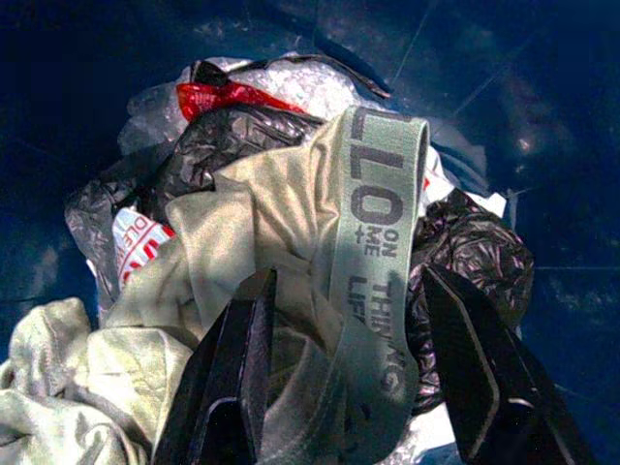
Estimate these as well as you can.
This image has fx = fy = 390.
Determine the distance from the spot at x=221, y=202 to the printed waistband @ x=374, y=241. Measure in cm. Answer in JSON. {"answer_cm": 5.9}
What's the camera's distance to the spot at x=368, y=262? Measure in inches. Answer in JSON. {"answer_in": 5.1}
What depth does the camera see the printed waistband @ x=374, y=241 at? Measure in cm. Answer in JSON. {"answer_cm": 13.8}
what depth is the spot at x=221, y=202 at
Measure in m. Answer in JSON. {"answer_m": 0.150}
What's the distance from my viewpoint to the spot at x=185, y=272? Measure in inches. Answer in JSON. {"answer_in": 4.9}
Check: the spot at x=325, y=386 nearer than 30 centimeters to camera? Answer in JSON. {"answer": true}
